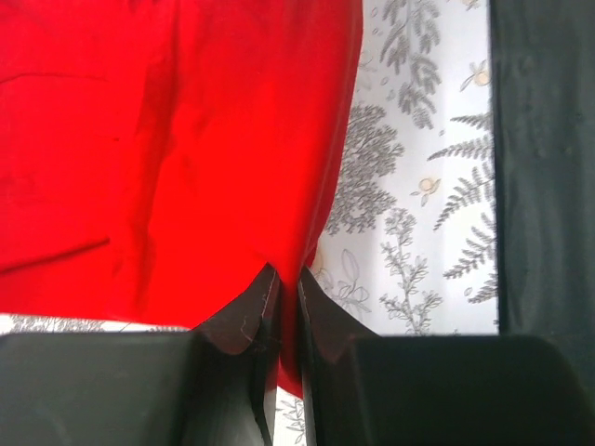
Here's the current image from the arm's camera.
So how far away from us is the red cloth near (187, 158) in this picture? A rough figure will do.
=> 25 cm
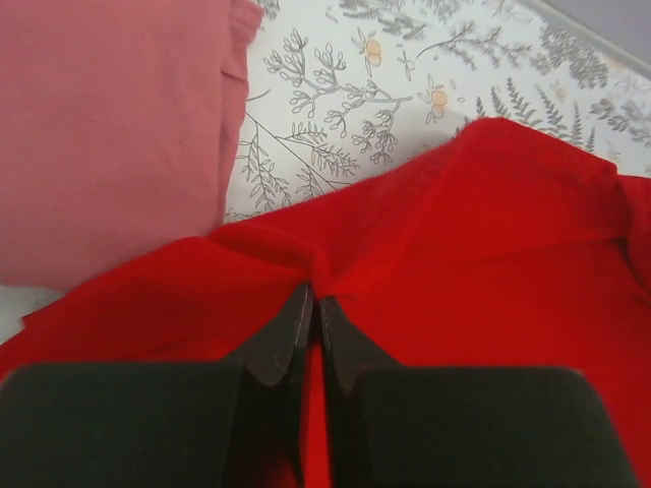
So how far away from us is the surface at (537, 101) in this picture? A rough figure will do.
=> 31 cm
